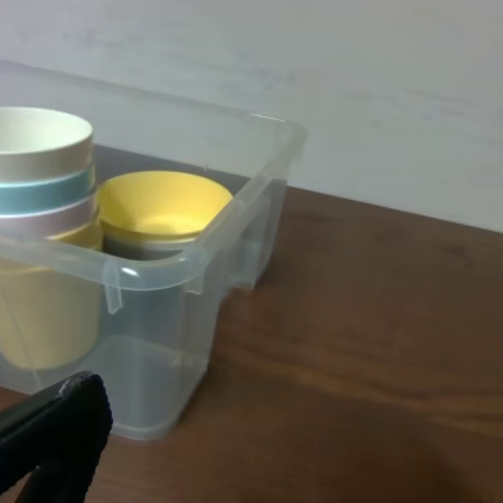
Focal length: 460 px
(1) Sideways distance, fingertips to the yellow bowl at pixel (159, 204)?
Solution: 148 mm to the left
(2) Estimate the gripper-frame move that brings the fingertips to the cup at pixel (4, 139).
Solution: 179 mm to the left, 23 mm up, 184 mm forward
(3) How far do I shift left or right to line up with the container at pixel (159, 132)?
Solution: 156 mm to the left
(4) Tell me the distance from the viewpoint to the yellow bowl at pixel (159, 204).
Solution: 417 mm
(5) I want to know how far the container at pixel (159, 132) is from the camera.
Solution: 436 mm
